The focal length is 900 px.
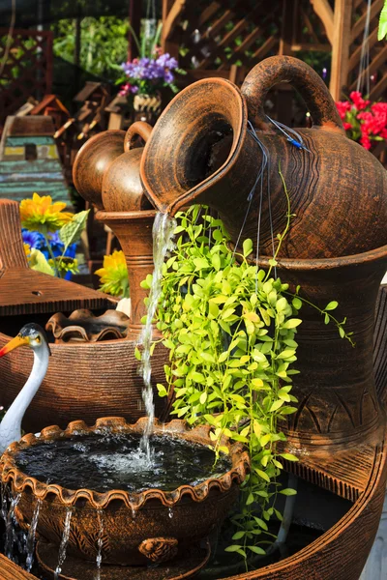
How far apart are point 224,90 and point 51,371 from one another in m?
0.94

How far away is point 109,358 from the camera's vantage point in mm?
2275

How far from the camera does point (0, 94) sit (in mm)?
8680

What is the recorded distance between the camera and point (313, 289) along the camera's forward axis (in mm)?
1862

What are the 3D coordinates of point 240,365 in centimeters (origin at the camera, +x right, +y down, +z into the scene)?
(9, 15, 181)

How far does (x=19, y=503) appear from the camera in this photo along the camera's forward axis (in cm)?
163

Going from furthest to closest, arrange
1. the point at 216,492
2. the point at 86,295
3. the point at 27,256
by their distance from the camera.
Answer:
the point at 27,256
the point at 86,295
the point at 216,492

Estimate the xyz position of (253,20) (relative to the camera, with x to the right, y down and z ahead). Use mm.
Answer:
(516, -2297, 7684)

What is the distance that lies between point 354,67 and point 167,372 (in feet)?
14.6

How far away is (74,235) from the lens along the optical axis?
3732 millimetres

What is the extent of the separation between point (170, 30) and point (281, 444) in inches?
230

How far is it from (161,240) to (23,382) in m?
0.74

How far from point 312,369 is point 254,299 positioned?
31 centimetres

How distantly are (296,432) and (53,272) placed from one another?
1942 millimetres

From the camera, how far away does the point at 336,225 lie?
1.83 metres

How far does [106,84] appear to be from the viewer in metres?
10.2

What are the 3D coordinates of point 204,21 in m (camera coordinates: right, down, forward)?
(0.09, -2.24, 7.50)

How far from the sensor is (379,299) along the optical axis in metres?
2.46

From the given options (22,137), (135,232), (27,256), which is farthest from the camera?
(22,137)

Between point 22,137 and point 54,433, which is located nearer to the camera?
point 54,433

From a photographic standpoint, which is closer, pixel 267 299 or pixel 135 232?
pixel 267 299

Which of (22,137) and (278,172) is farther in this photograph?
(22,137)

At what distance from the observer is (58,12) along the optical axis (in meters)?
11.2
